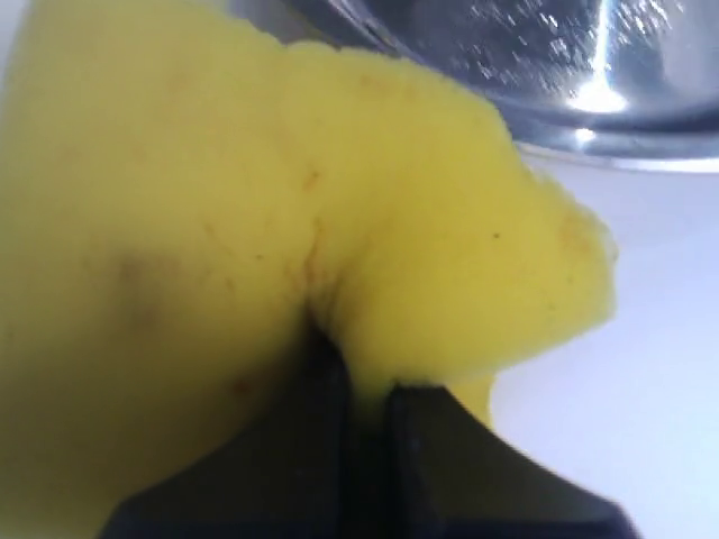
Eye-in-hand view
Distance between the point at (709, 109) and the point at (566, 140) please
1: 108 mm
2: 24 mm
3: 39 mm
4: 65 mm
3
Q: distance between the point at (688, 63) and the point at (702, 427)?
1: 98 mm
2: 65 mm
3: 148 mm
1
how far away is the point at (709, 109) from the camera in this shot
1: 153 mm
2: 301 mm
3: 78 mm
1
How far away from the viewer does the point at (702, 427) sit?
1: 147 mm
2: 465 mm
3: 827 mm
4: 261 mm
1
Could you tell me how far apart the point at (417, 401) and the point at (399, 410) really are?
4 mm
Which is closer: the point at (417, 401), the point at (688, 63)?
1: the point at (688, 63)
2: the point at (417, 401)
2
